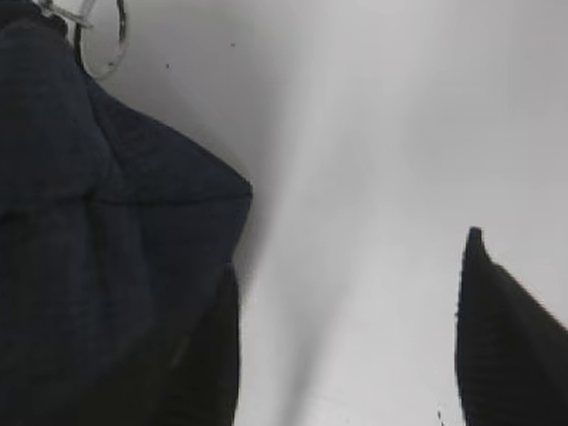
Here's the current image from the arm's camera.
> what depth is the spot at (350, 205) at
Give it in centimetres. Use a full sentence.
The depth of the spot at (350, 205) is 28.4 cm.
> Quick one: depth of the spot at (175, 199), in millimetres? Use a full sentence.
Relative to the camera, the spot at (175, 199) sits at a depth of 274 mm.
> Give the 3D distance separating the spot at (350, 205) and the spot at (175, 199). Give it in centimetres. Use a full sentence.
In the real scene, the spot at (350, 205) and the spot at (175, 199) are separated by 6.9 cm, point to point.
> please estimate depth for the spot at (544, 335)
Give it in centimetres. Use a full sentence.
The spot at (544, 335) lies at roughly 9.1 cm from the camera.
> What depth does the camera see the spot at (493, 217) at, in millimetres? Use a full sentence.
The spot at (493, 217) appears at a camera distance of 270 mm.
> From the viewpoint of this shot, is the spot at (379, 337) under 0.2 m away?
No
